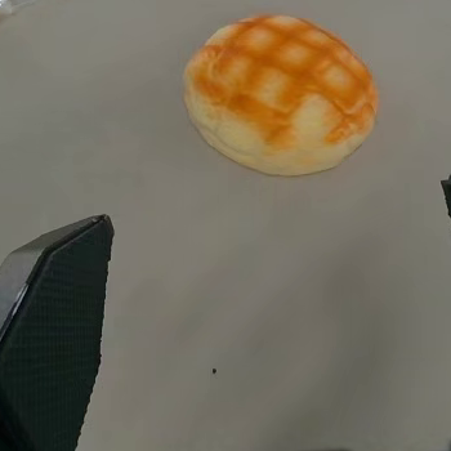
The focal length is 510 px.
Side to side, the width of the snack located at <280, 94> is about 8.5cm.
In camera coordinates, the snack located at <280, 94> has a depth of 22.4cm.
